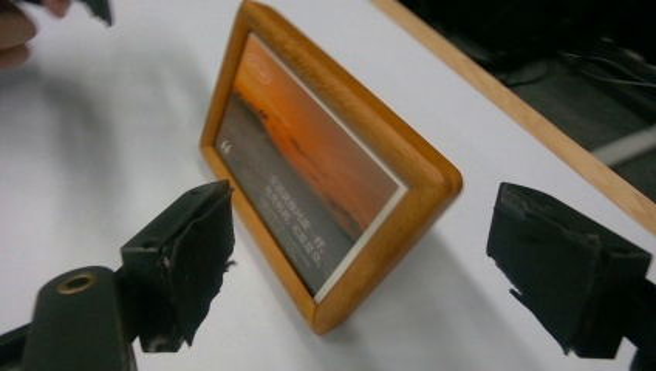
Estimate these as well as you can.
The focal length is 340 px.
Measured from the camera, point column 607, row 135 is 1.340 metres away.
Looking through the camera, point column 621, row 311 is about 0.065 metres away.
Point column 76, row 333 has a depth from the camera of 0.050 metres.
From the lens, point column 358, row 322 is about 0.205 metres away.
